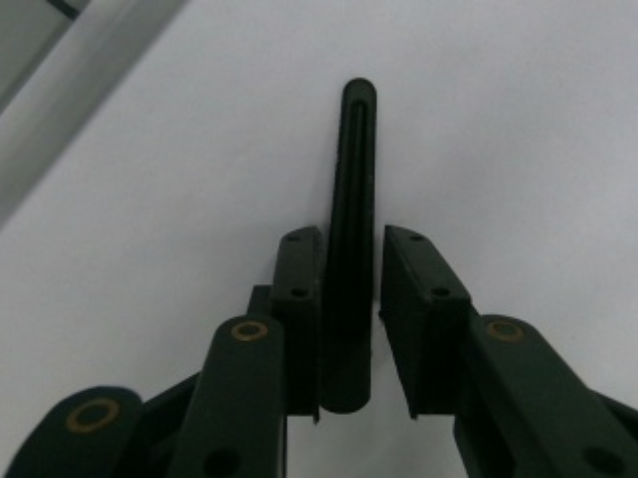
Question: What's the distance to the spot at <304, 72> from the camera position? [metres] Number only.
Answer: 0.102

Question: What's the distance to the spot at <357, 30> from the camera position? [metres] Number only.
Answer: 0.102

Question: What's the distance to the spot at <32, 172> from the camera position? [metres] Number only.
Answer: 0.100

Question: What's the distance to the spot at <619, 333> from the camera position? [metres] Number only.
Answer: 0.120

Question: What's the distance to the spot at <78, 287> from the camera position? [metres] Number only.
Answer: 0.106

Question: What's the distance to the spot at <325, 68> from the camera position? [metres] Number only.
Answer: 0.102

